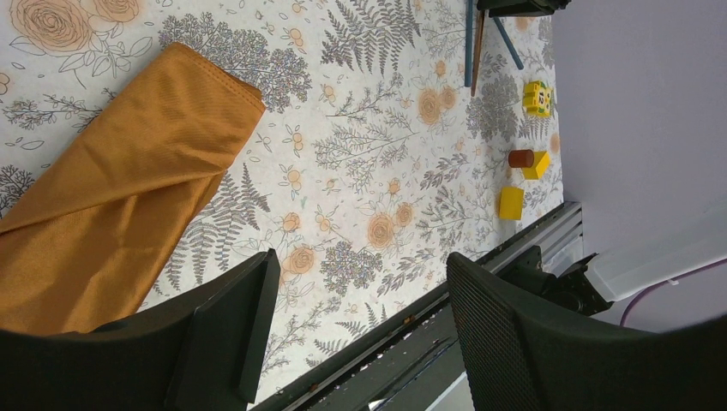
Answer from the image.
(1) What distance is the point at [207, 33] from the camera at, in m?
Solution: ~0.29m
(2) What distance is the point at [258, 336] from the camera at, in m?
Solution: ~0.12m
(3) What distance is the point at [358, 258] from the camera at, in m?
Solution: ~0.41m
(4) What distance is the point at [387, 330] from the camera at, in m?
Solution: ~0.45m
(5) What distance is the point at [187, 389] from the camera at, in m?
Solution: ~0.07m
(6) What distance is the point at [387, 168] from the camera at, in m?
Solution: ~0.43m
